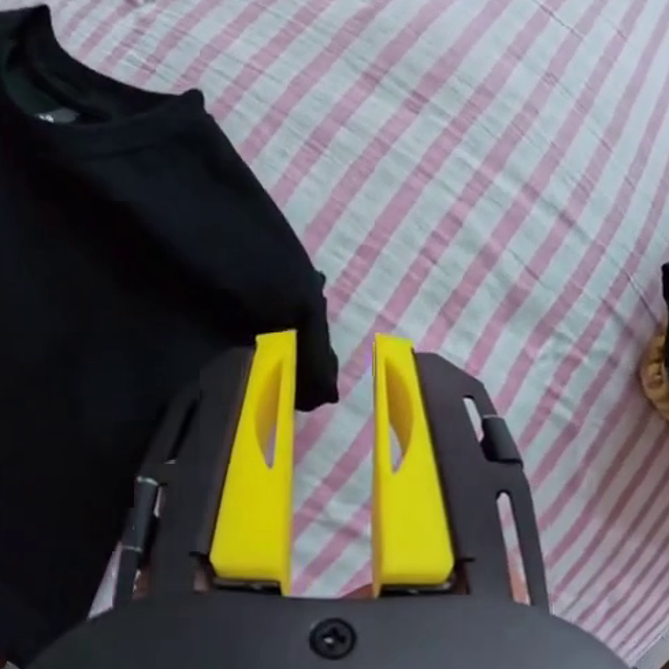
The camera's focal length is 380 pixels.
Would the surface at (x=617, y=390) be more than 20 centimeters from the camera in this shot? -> Yes
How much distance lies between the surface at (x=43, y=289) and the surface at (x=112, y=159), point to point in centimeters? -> 11.7
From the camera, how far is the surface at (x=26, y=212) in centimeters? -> 25.0
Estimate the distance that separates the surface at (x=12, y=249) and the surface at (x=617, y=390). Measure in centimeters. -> 55.3
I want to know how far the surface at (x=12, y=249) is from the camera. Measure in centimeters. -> 24.9
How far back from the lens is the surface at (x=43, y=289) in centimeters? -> 25.4
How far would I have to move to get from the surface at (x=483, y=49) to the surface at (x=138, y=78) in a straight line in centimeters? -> 29.7
